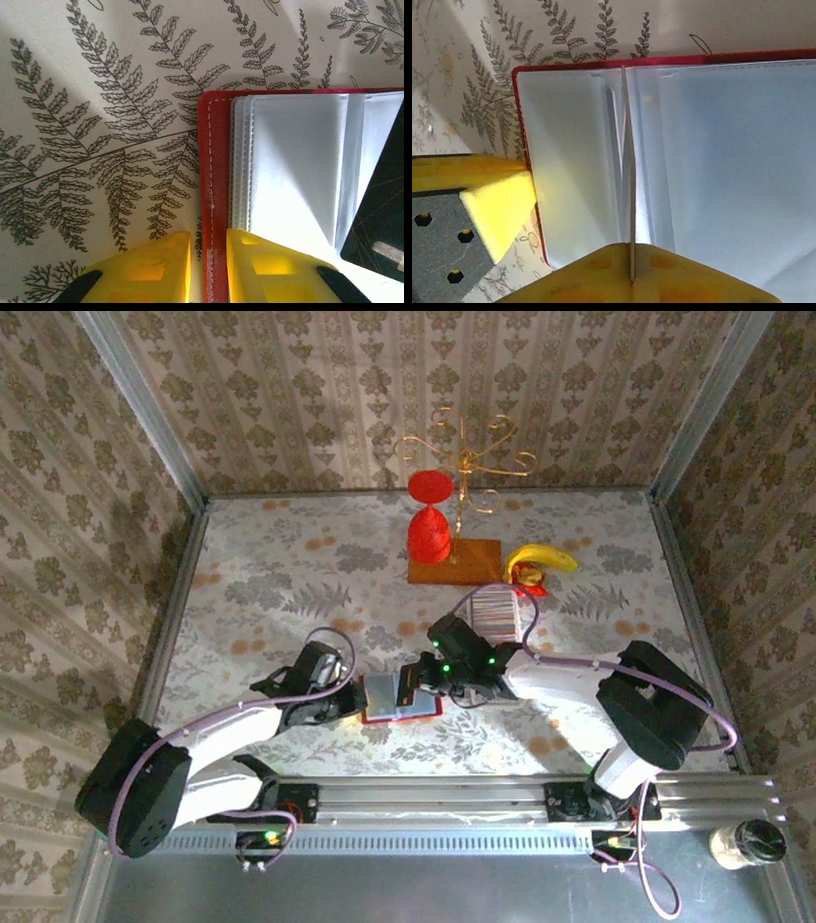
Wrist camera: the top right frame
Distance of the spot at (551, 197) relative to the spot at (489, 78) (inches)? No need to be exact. 3in
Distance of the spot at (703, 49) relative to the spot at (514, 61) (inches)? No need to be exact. 4in
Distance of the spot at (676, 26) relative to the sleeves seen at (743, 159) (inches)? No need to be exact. 2in
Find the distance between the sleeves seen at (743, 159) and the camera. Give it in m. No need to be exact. 0.11m
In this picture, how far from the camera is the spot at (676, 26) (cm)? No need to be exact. 12cm
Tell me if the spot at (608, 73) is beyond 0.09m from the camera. Yes
